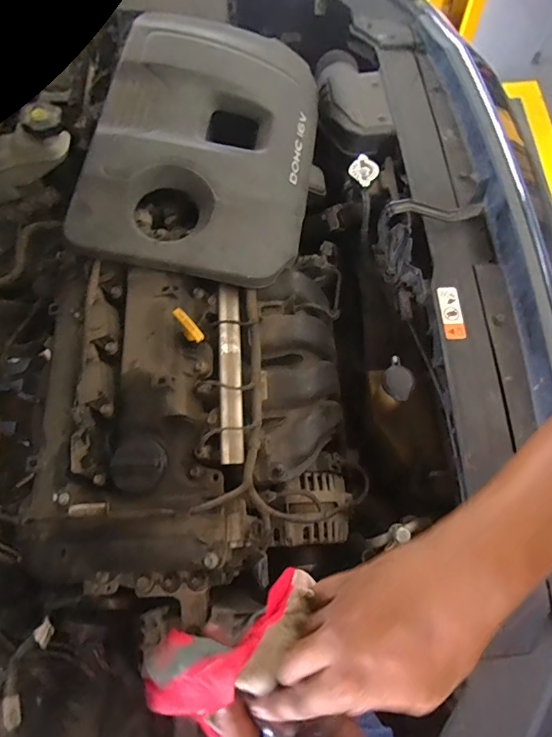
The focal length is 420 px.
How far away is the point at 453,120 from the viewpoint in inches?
26.94

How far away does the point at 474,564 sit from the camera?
234 mm

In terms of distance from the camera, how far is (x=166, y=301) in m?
0.574

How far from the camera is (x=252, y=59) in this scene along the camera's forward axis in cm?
69.0

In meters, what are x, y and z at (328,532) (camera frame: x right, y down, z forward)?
(0.073, 0.228, 0.576)

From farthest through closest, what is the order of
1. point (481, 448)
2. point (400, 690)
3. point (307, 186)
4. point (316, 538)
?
1. point (307, 186)
2. point (316, 538)
3. point (481, 448)
4. point (400, 690)

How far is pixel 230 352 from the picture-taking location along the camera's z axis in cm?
57.3

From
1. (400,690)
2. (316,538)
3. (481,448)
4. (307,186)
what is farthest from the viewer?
(307,186)

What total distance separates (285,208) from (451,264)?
252 millimetres

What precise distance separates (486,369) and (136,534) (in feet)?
1.524

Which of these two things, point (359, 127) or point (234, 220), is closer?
point (234, 220)

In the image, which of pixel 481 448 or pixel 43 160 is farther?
pixel 43 160

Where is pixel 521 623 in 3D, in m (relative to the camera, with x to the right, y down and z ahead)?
(0.254, 0.263, 0.419)

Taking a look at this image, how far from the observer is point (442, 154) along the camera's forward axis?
25.82 inches

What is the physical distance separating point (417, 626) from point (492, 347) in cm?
40.6

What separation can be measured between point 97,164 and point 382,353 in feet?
1.646

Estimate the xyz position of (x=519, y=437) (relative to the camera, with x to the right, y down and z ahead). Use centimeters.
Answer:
(29.3, 8.4, 49.7)

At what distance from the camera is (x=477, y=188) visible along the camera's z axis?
0.592 m

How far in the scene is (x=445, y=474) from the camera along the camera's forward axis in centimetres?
58.2

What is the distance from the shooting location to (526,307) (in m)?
0.533

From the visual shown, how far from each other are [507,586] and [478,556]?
2.0cm

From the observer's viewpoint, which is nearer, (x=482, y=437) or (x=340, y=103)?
(x=482, y=437)

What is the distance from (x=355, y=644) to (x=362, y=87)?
0.805 m
